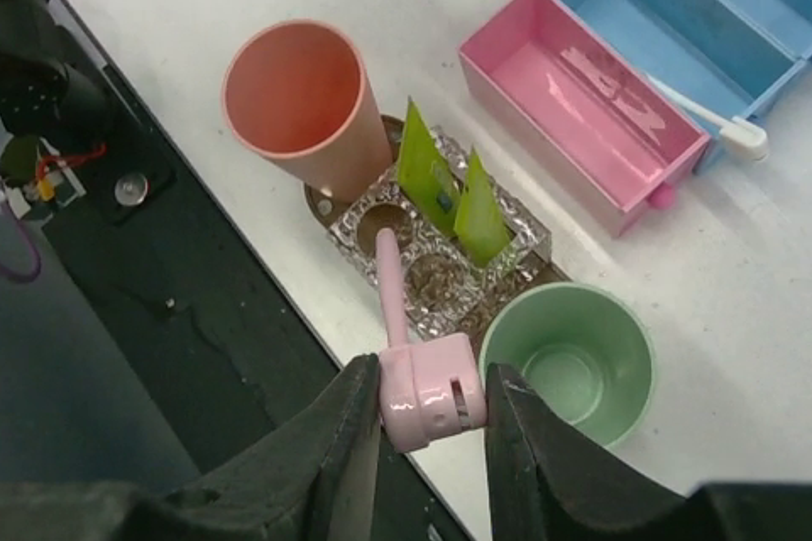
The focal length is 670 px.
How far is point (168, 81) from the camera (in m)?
0.583
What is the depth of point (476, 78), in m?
0.477
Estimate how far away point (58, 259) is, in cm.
56.9
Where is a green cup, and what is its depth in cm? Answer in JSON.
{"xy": [577, 345], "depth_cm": 44.8}
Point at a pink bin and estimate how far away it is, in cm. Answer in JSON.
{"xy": [589, 117], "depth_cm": 50.8}
